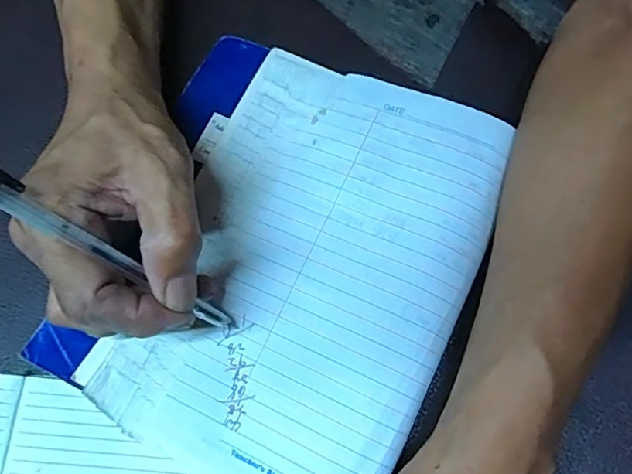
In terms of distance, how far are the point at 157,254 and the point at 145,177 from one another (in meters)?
0.032

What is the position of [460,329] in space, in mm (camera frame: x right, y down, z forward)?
(69, 44, 247)

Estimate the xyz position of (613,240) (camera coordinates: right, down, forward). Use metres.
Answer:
(0.124, 0.002, 0.217)

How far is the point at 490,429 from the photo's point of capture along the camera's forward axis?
0.195 m

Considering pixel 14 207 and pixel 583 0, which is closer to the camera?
pixel 14 207

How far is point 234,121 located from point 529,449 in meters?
0.218

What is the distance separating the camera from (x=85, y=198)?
0.214 metres

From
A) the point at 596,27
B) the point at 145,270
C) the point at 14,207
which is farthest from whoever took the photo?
the point at 596,27

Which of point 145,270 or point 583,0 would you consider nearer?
point 145,270

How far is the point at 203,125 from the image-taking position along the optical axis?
0.984 ft

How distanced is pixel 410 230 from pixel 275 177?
0.255 ft

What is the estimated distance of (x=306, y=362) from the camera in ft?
0.806

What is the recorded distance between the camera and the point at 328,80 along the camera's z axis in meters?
0.295

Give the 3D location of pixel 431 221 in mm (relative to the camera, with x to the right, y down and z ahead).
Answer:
(56, -7, 254)

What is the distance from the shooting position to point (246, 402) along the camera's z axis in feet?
0.796

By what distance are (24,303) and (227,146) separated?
13.4 cm

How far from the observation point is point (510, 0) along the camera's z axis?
1.074 feet

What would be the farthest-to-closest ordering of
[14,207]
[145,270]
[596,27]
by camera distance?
[596,27]
[145,270]
[14,207]

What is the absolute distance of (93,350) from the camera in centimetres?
26.4

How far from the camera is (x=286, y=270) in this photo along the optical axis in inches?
10.26

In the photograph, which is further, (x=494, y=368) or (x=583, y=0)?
(x=583, y=0)

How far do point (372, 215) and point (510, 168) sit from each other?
0.235 ft

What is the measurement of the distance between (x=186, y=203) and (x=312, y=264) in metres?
0.070
